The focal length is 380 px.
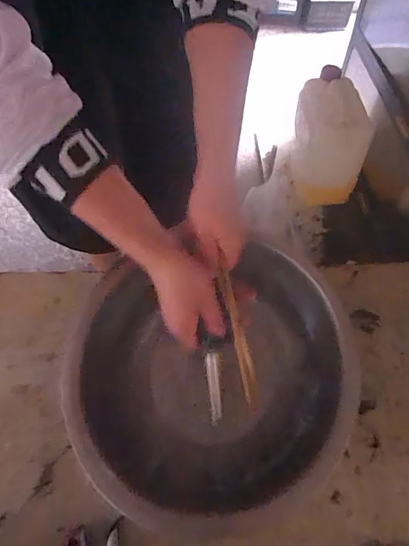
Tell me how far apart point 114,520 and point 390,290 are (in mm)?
455

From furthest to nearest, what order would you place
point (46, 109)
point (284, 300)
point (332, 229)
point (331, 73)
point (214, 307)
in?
point (332, 229) > point (331, 73) > point (284, 300) > point (214, 307) > point (46, 109)

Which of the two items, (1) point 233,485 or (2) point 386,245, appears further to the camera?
(2) point 386,245

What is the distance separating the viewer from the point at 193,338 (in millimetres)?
435

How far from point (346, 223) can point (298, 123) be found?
1.135ft

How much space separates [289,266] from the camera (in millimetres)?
528

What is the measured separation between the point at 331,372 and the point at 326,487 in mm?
133

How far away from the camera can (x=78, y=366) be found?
1.491ft

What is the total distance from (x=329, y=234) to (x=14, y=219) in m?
1.028

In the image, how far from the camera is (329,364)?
1.513ft

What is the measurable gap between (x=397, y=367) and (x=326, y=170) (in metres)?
0.667

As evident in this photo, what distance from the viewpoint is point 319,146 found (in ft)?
3.122

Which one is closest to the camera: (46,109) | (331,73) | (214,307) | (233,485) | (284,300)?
(46,109)

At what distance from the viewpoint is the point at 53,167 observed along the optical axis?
34.4 cm

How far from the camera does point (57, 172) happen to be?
0.346 m

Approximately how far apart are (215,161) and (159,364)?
11.08 inches

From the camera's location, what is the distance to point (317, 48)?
1740 mm

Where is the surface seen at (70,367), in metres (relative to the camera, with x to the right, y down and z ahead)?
(-0.144, 0.096, 0.453)

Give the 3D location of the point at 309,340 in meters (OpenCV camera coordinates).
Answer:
(0.140, 0.082, 0.512)

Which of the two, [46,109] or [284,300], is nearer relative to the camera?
[46,109]

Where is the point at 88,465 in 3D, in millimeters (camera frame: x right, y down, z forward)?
(-108, 175, 411)

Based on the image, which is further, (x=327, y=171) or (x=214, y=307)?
(x=327, y=171)

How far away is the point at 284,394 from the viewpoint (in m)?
0.512
